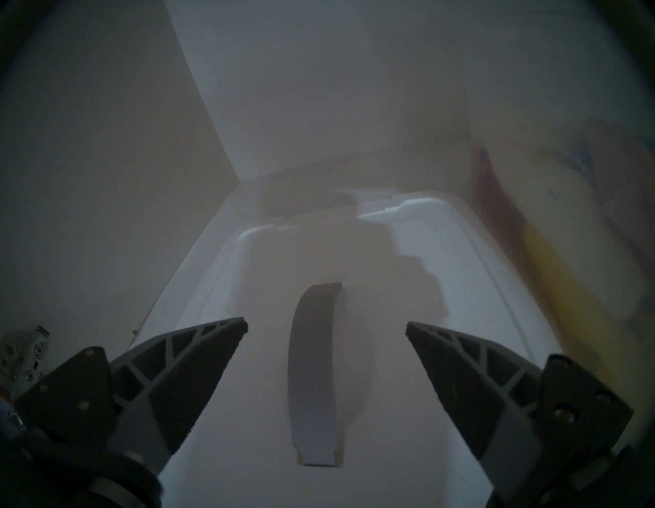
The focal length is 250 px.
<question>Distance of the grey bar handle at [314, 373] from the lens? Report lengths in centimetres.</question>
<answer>About 12.6 centimetres</answer>
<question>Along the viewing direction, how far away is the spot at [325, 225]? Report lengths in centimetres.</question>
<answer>About 29.5 centimetres</answer>
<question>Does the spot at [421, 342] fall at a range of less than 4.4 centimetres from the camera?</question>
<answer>No</answer>
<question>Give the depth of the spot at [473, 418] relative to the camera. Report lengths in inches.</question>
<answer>About 2.5 inches</answer>
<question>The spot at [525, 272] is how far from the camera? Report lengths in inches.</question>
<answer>About 7.3 inches</answer>
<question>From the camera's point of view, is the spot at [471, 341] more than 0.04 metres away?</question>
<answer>Yes</answer>
